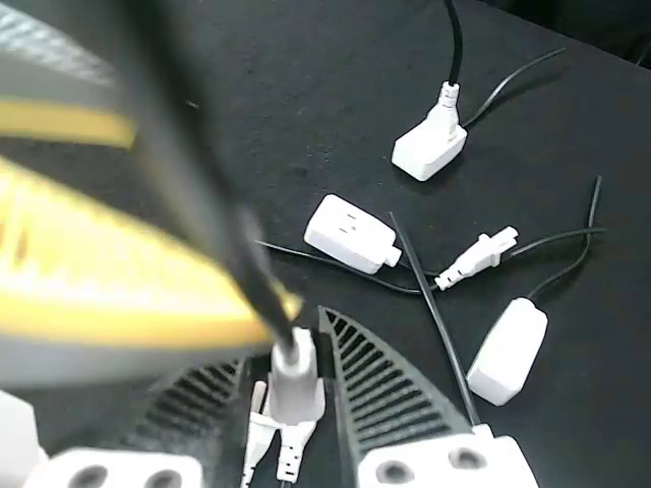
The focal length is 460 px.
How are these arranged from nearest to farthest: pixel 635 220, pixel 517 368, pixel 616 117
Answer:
pixel 517 368
pixel 635 220
pixel 616 117

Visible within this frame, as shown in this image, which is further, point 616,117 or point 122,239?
point 616,117

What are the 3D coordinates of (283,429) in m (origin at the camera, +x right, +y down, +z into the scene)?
(-0.018, 0.094, 0.227)

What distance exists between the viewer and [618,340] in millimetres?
248

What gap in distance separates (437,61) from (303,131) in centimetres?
12.7

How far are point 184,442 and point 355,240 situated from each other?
0.192m

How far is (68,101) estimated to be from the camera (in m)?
0.108

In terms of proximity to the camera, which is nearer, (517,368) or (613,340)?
(517,368)

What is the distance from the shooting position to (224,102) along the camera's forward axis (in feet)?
1.136

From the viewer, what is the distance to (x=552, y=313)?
10.10 inches

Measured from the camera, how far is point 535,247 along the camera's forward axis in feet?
0.913

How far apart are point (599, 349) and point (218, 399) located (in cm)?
23.0

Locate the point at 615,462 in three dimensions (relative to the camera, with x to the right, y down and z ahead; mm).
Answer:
(140, 107, 218)

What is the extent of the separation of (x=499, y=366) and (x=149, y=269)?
0.194 m

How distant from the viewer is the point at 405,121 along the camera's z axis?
0.333 metres

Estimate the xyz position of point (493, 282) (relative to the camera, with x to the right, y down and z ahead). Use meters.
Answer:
(0.100, 0.026, 0.267)

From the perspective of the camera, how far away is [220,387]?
94 mm

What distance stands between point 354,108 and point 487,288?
0.162 m

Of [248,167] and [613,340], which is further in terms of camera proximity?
[248,167]

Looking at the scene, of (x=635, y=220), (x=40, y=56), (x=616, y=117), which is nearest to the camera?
(x=40, y=56)

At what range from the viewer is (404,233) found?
28.4cm

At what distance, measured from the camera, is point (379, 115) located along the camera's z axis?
0.337m

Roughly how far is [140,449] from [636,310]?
0.272 meters
